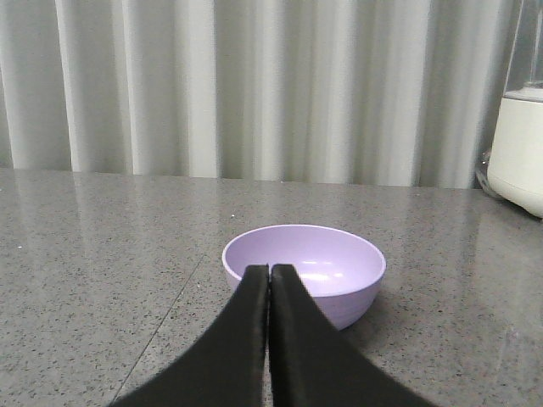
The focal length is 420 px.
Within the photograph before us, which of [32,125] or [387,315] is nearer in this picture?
[387,315]

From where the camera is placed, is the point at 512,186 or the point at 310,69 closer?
the point at 512,186

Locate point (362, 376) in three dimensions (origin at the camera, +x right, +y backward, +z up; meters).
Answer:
(0.014, -0.067, -0.029)

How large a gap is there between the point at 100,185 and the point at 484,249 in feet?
1.97

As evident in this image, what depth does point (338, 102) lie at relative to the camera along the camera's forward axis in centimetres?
73.9

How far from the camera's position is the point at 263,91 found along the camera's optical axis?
75.3 centimetres

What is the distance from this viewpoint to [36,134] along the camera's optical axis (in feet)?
2.76

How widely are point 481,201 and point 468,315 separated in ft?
1.19

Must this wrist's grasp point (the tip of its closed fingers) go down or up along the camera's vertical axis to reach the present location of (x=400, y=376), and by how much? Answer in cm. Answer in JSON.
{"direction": "down", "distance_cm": 10.0}

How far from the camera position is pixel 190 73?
2.531 ft

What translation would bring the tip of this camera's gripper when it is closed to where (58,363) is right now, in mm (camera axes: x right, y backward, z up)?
(-151, -182, -94)

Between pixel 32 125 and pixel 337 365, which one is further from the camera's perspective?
pixel 32 125

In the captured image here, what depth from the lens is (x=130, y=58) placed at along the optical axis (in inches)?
29.61

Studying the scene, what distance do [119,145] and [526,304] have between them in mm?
739

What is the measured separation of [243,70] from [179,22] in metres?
0.14

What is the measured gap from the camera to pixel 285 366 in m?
0.07

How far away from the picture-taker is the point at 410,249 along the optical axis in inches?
19.50

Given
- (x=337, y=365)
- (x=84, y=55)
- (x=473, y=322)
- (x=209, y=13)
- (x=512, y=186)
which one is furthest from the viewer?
(x=84, y=55)

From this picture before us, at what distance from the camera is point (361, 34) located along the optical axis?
2.342 ft

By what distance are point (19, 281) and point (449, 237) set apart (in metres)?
0.48

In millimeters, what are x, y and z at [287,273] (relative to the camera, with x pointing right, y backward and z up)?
(4, -110, -22)

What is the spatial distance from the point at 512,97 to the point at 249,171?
0.45 metres

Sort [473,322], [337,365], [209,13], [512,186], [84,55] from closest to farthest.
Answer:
[337,365] → [473,322] → [512,186] → [209,13] → [84,55]

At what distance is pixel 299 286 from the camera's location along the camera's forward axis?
0.333 feet

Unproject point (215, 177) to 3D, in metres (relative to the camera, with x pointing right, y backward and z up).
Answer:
(-0.107, -0.798, 0.023)

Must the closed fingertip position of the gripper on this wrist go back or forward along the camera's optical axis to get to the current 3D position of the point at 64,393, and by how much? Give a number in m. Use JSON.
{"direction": "forward", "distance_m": 0.155}

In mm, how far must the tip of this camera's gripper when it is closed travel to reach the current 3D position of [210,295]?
285
